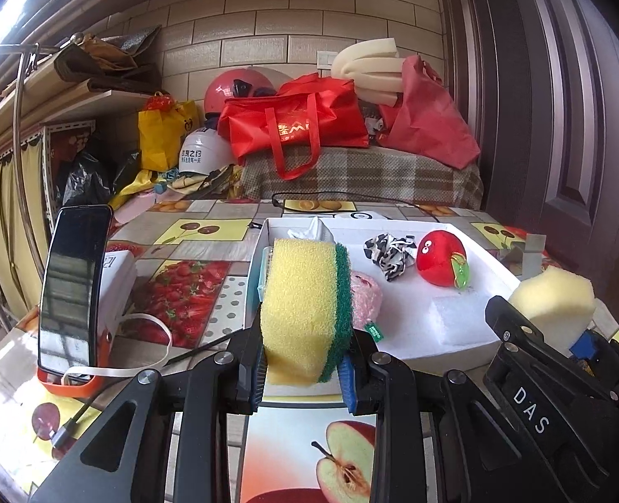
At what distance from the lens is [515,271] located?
32.5 cm

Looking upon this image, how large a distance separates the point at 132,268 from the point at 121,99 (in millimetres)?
670

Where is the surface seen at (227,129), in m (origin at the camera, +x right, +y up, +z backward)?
(-0.234, 0.351, -0.646)

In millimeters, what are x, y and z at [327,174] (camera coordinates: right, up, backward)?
(50, 206, -662)

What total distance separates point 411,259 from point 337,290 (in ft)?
0.82

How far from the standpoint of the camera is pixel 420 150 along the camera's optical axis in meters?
0.62

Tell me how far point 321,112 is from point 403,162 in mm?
255

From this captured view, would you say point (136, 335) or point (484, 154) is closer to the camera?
point (136, 335)

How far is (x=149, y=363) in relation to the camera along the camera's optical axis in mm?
167

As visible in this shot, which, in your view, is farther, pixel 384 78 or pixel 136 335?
pixel 384 78

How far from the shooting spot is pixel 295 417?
0.475 feet

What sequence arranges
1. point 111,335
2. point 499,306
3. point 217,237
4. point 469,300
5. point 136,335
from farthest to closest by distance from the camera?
1. point 217,237
2. point 469,300
3. point 136,335
4. point 111,335
5. point 499,306

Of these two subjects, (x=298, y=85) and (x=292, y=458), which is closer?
(x=292, y=458)

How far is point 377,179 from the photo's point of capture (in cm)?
66.1

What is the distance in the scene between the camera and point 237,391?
65mm

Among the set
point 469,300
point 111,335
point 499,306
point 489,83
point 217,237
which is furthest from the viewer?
point 489,83

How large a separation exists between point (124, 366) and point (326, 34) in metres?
1.13

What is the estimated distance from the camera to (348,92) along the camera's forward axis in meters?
0.58

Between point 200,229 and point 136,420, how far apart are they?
418 mm

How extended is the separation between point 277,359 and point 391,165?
0.66 metres

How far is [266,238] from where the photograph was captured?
0.33m

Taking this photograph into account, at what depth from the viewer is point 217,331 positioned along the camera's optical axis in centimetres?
21.4

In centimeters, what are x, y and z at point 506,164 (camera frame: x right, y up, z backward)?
(63.4, 27.4, -60.1)
